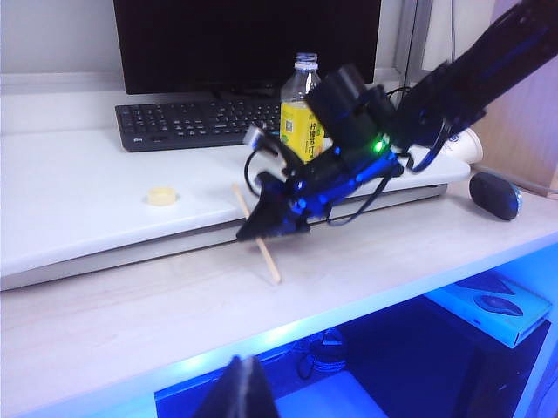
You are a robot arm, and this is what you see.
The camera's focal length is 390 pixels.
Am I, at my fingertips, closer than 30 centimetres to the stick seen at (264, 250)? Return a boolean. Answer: False
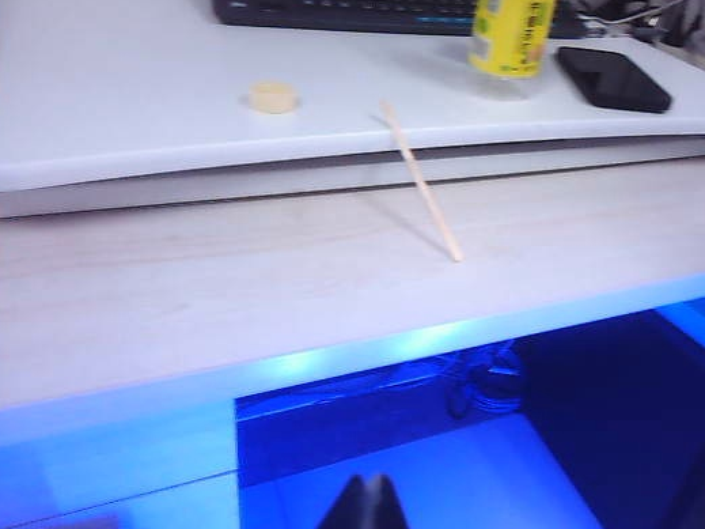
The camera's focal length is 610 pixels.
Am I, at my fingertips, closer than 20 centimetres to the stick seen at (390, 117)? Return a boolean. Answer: False
